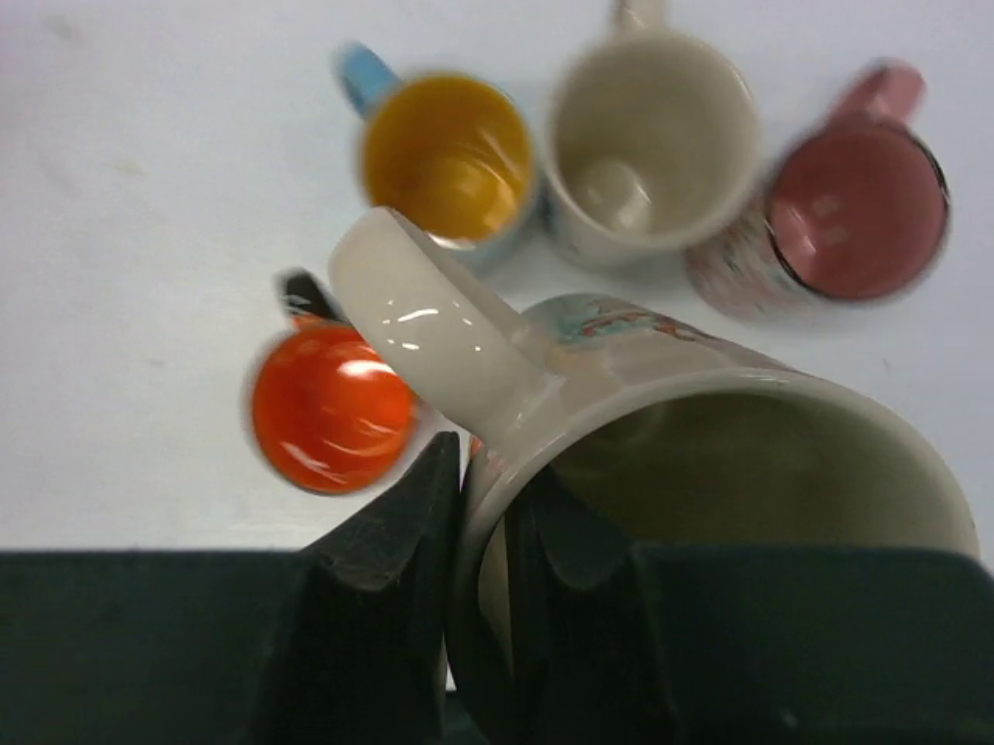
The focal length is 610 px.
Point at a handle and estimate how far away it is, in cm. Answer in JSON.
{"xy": [446, 334], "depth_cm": 10.8}
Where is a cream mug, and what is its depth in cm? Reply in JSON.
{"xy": [685, 433], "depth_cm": 19.8}
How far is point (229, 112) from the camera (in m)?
0.388
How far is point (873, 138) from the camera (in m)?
0.283
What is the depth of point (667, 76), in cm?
27.2
